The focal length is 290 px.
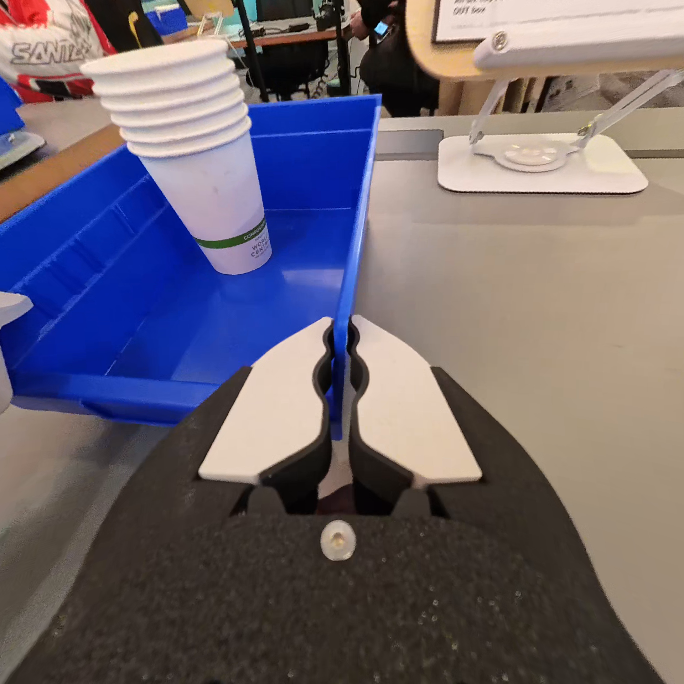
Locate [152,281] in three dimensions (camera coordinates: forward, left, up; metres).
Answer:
(0.260, 0.171, 0.054)

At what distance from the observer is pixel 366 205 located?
6.34 inches

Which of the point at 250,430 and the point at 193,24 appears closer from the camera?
the point at 250,430

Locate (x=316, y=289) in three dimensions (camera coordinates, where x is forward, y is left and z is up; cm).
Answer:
(25.8, 2.3, 4.7)

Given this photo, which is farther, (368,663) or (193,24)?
(193,24)

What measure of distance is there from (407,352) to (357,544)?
0.064m

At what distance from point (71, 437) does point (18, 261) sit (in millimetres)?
119

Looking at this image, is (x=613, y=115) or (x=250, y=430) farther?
(x=613, y=115)

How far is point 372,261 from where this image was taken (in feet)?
0.950

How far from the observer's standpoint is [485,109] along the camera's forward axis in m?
0.328

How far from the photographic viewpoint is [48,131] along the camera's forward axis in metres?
0.503

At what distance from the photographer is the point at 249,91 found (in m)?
3.431

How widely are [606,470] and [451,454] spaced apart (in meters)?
0.160

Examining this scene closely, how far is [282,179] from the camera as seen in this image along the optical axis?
31.8 centimetres

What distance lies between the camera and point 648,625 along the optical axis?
124 mm

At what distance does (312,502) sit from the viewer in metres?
0.162

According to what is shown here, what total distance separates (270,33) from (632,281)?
97.07 inches

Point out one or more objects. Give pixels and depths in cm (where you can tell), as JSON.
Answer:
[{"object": "green band", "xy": [229, 242]}, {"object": "blue bin", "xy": [307, 166], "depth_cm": 30.8}]
